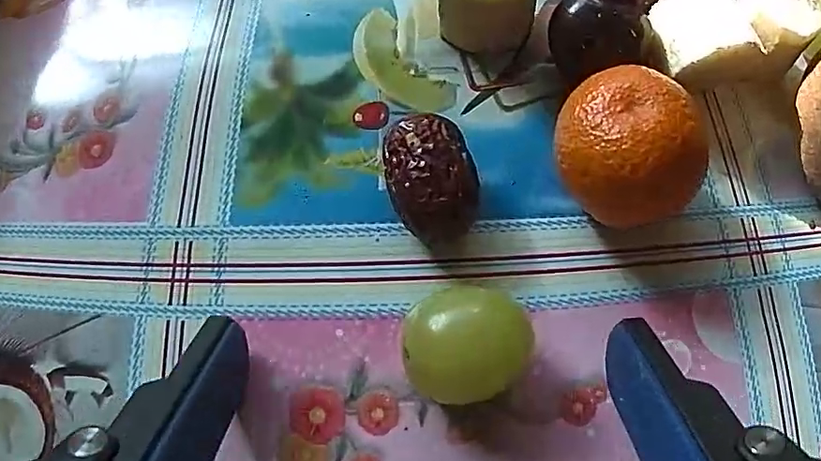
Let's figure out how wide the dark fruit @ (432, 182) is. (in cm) 2.0 centimetres
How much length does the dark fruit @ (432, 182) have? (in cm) 2.9 centimetres
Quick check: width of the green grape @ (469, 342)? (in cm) 2.5 centimetres
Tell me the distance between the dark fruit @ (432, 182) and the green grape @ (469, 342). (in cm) 3.6 centimetres
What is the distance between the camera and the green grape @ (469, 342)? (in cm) 10.3 centimetres
